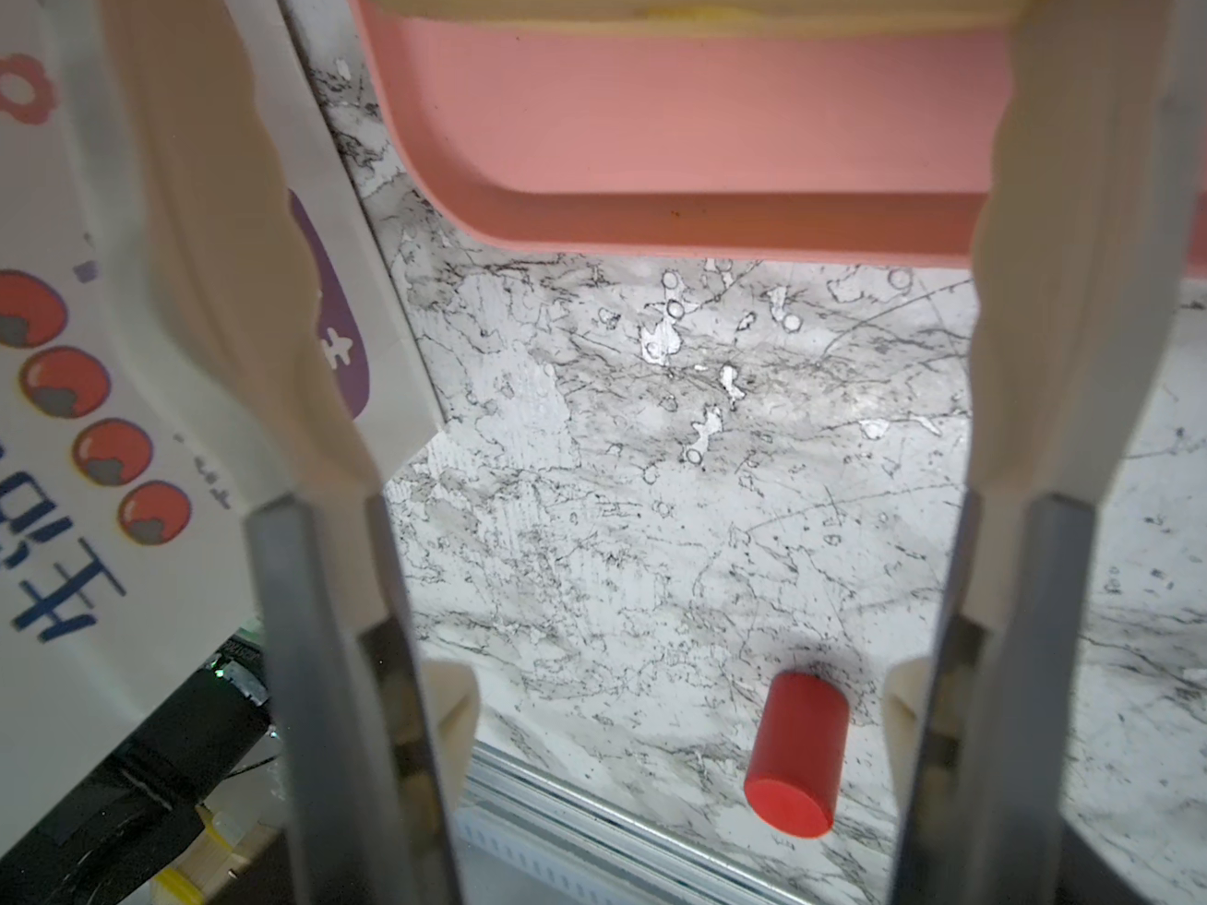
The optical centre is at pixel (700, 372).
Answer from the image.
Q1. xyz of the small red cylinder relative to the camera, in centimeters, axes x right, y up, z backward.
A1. [3.4, -12.2, -19.3]

